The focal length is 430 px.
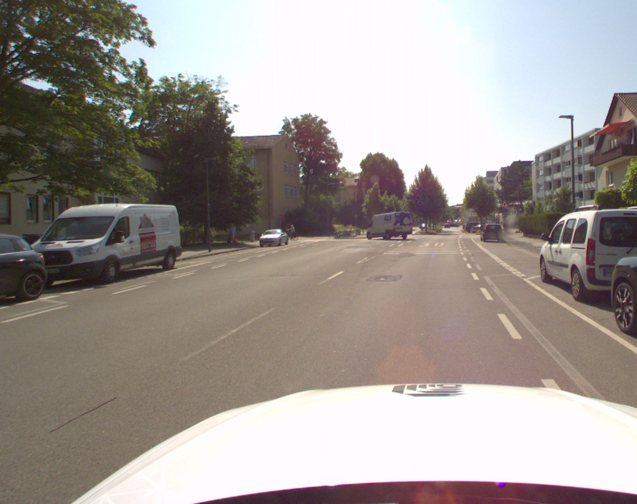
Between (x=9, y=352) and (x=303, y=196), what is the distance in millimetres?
73064

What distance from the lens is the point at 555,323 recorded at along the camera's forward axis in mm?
5819

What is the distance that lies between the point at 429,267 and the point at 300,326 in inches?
334

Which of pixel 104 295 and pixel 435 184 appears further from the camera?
pixel 435 184

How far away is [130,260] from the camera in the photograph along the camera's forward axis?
615 inches

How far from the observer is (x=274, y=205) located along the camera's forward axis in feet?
214

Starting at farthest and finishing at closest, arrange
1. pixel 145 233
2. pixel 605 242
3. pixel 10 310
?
pixel 145 233
pixel 10 310
pixel 605 242

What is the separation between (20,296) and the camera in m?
11.5

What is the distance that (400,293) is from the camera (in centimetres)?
924

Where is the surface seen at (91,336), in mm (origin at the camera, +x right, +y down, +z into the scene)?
(-3100, 1163, 7240)

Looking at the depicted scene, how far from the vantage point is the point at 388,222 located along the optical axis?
1582 inches

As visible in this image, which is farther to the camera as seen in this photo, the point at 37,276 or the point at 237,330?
the point at 37,276

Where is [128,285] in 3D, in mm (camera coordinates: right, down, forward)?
(-4998, 855, 13617)

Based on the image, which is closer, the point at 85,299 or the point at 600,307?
the point at 600,307

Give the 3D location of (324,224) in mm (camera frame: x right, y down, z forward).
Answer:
(1490, -4091, 66244)

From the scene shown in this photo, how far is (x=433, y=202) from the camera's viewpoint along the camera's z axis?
58163 millimetres

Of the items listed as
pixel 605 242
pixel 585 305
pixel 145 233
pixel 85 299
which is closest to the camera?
pixel 605 242

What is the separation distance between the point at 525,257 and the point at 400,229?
74.1 ft

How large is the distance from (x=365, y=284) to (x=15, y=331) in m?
6.47

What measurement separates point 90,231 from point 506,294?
13423 mm

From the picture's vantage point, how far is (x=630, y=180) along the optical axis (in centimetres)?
1459

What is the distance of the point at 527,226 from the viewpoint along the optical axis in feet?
114

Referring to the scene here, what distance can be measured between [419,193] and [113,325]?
5503 centimetres
